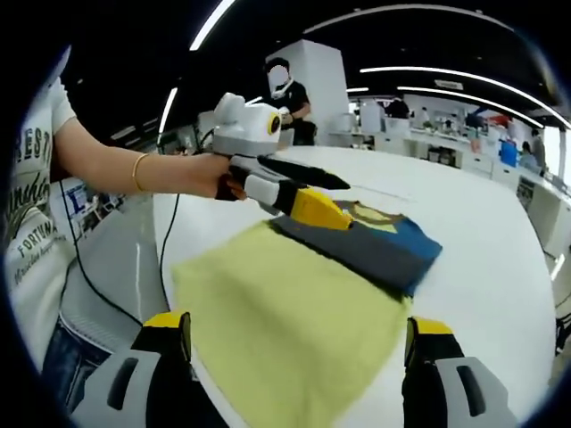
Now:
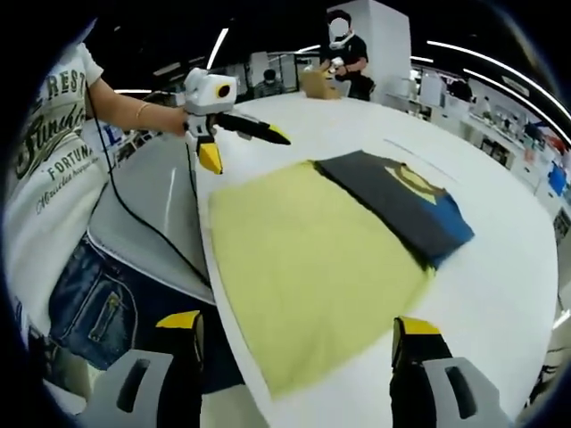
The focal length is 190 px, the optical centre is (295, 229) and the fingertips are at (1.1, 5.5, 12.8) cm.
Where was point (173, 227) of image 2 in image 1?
[145, 307]
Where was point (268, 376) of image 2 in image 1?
out of view
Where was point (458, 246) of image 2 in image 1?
[428, 265]
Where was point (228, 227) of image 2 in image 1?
[197, 301]
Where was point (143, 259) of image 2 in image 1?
[118, 344]
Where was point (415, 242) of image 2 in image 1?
[383, 277]
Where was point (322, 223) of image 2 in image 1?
[286, 283]
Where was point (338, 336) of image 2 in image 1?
[329, 389]
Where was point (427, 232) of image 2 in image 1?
[393, 262]
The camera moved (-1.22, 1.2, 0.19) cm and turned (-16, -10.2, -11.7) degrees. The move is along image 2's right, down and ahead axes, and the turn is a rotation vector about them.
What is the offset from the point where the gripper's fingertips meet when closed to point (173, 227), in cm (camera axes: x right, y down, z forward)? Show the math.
Same point in image 1: (145, 307)
Lens distortion: too large to triangulate
Depth by eye ≈ 24.6 cm
Right of the camera ≈ -18.5 cm
Down from the camera ≈ -0.3 cm
From the fingertips = (right, down, depth) − fingertips = (-18.5, -0.3, 24.6) − (1.1, 5.5, 12.8) = (-19.6, -5.8, 11.8) cm
Between the fingers? no
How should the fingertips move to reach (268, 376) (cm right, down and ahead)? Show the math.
Same point in image 1: out of view, so can't triangulate
Depth by eye ≈ 14.5 cm
Right of the camera ≈ -2.6 cm
Down from the camera ≈ 14.6 cm
From the fingertips = (right, down, depth) − fingertips = (-2.6, 14.6, 14.5) − (1.1, 5.5, 12.8) = (-3.7, 9.1, 1.7) cm
Between the fingers? no
